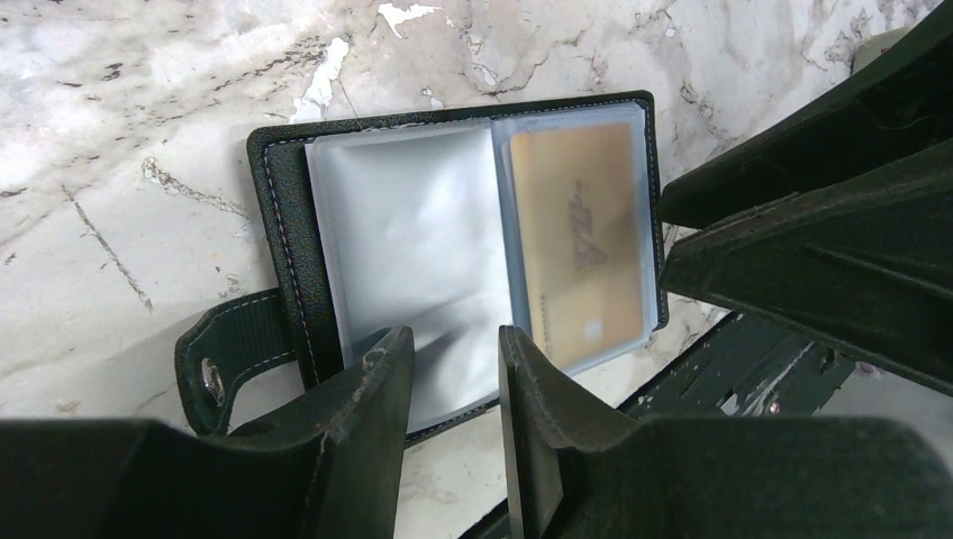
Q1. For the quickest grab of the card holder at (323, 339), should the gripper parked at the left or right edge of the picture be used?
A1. left

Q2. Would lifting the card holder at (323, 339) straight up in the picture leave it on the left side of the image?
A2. yes

